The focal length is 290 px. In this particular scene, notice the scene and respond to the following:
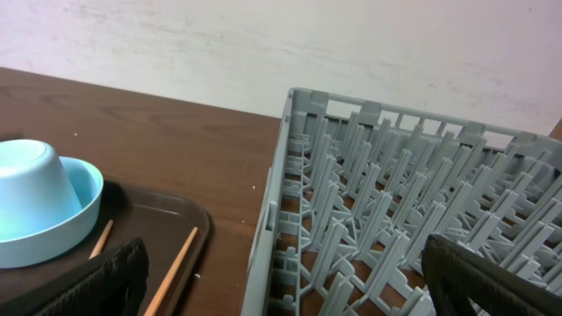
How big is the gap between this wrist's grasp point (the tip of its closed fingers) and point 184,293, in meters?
0.197

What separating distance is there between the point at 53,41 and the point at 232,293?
63.7cm

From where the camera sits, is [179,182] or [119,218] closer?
[119,218]

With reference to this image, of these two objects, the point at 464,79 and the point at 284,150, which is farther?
the point at 464,79

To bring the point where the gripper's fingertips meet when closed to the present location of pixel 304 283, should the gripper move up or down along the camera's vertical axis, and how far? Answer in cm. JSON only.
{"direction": "down", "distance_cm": 8.5}

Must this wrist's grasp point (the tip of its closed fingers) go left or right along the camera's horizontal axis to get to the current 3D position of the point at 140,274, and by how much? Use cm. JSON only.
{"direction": "left", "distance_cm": 4.4}

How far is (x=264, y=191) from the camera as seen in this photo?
1.287 feet

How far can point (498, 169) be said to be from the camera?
0.415 m

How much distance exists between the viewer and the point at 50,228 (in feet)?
0.743

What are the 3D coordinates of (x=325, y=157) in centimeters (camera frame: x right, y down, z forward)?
(5.8, 0.1, 35.4)

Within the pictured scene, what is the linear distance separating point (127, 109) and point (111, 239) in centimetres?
32.8

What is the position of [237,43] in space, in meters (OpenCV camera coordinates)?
(-0.079, -0.220, 0.552)

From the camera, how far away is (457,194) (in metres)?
0.327

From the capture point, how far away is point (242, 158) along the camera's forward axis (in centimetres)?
45.9

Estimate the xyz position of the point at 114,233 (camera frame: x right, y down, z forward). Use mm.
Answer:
(-167, 79, 289)

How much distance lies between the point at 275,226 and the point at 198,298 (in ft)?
0.363

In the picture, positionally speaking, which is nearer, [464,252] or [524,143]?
[464,252]

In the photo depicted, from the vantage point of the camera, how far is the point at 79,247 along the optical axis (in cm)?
26.9

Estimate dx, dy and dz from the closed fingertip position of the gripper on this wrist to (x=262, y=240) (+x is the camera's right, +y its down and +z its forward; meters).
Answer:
(-0.010, 0.020, 0.093)

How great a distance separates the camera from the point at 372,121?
49.7cm

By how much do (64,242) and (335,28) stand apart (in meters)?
0.511

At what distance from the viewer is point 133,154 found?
41.8 centimetres

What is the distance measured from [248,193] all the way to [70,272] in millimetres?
317

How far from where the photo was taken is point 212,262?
0.284m

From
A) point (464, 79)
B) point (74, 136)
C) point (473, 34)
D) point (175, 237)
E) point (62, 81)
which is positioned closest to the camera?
point (175, 237)

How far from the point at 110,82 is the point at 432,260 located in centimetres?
69.1

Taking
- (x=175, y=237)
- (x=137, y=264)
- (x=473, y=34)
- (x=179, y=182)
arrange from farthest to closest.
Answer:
(x=473, y=34) → (x=179, y=182) → (x=175, y=237) → (x=137, y=264)
